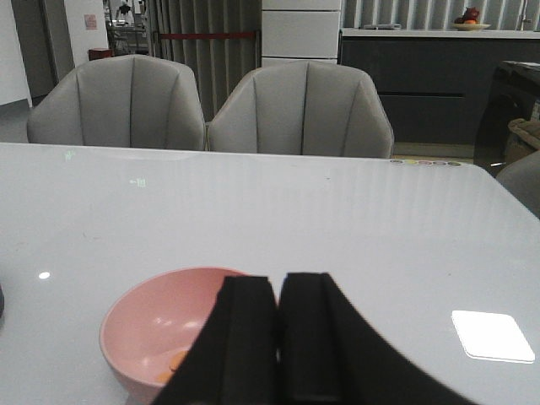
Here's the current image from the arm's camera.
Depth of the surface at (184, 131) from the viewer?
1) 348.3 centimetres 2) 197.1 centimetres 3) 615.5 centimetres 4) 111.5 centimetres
4)

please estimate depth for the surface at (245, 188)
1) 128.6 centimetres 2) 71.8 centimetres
2)

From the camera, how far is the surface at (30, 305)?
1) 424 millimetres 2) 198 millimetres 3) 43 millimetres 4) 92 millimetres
1)

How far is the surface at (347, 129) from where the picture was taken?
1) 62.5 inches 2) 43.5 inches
2)

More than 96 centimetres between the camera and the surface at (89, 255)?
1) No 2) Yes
1)

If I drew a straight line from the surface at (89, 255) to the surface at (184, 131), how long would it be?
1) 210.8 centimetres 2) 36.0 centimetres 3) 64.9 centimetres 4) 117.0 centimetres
3)

